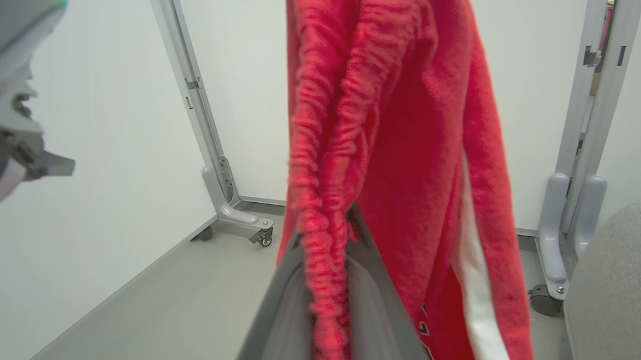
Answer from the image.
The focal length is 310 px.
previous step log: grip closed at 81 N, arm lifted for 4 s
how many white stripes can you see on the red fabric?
just one

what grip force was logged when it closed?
81 N

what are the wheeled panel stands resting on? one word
floor

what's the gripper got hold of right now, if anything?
red fabric with a gathered edge

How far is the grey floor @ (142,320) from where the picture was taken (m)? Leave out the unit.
0.782

